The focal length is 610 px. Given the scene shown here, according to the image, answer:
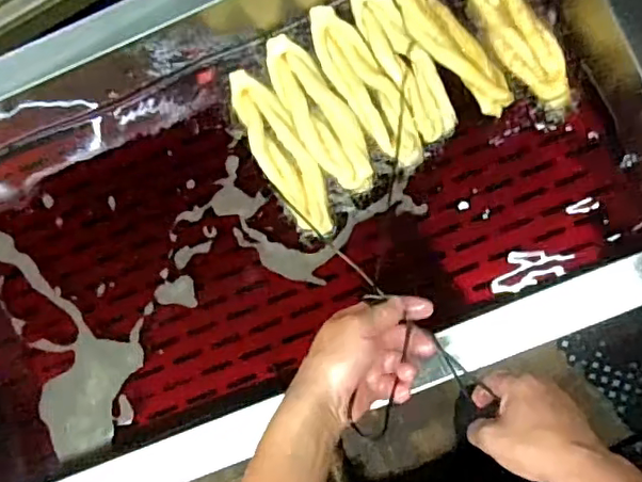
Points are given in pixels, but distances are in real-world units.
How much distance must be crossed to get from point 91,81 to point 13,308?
305mm

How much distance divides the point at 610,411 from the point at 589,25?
848mm

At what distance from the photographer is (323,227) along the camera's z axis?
0.753m

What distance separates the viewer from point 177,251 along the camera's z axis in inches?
30.30

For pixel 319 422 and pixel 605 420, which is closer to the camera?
pixel 319 422

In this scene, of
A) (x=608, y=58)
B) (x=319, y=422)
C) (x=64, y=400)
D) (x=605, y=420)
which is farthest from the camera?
(x=605, y=420)

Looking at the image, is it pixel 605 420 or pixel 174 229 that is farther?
pixel 605 420

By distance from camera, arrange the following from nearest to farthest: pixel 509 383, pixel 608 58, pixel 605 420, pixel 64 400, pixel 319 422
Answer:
pixel 319 422
pixel 509 383
pixel 608 58
pixel 64 400
pixel 605 420

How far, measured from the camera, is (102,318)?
30.44 inches

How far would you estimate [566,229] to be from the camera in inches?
29.30

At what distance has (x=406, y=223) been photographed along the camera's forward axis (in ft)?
2.490

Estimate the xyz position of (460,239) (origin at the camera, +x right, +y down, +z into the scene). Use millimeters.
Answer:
(174, -2, 761)

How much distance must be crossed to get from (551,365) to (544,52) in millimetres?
750

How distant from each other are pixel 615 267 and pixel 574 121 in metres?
0.194

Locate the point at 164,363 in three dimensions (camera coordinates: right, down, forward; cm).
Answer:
(-19.4, 15.3, 76.3)

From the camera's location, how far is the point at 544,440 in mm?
463

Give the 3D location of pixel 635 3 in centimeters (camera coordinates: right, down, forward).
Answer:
(32.5, -24.5, 63.6)

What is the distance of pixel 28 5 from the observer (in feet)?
2.685

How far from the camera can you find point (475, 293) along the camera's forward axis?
0.762m

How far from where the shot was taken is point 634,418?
3.983ft

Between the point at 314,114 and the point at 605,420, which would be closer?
the point at 314,114

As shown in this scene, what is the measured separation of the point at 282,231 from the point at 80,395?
0.325 metres

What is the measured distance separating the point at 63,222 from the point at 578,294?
25.27 inches
